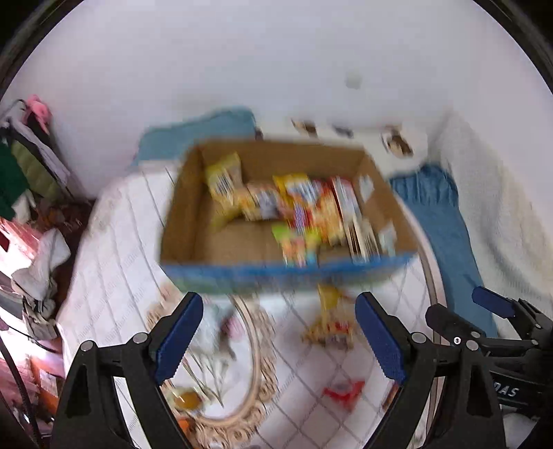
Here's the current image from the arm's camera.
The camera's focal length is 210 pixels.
What's the distance to pixel (410,84) from the camera position, in cm? Digits only.

74.4

Which sits further from the lens, pixel (359,250) or pixel (223,221)?

pixel (223,221)

Depth ordering question: pixel (314,86) in front of pixel (224,308) relative to the camera? Yes or no?

No.

What's the z-distance of pixel (271,148) from the camera, in cm? Digits only.

35.1

depth of pixel (401,287)
Report lengths in cm. Digits only.

30.4

